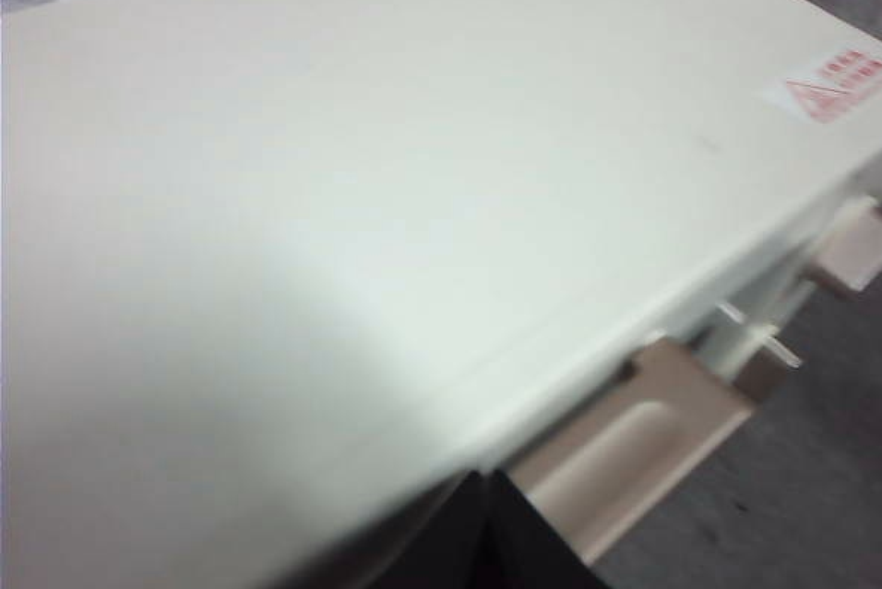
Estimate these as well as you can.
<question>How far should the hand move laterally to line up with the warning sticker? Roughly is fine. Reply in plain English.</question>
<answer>Measured left/right from the fingertips, the warning sticker sits 10 cm right.</answer>
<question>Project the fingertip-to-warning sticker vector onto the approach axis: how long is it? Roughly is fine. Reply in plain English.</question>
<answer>Along the tool axis, the warning sticker sits beyond the tool tip by 11 cm.</answer>
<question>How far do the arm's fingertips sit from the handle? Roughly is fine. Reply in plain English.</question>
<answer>From the fingertips, the distance to the handle comes to 3 cm.</answer>
